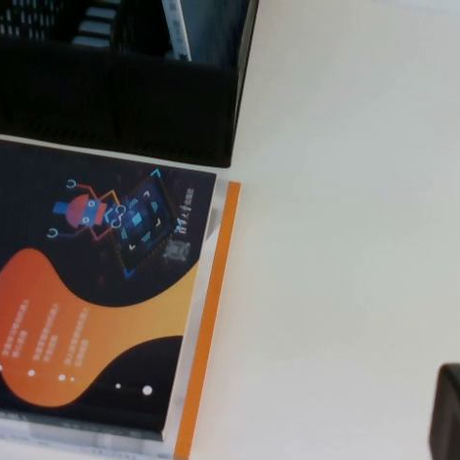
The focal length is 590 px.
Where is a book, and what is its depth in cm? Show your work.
Position in the image: (80, 263)
Edge pixels: (41, 444), (87, 154)
Apparent span = √((87 - 41)² + (444 - 154)²) = 294 px
True span ≈ 16.4 cm
Depth = focal length × true span / apparent span = 590 × 16.4 / 294 = 32.9 cm
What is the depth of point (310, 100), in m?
0.457
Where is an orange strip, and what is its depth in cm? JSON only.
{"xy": [201, 355], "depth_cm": 33.1}
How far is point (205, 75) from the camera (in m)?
0.354
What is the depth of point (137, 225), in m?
0.332
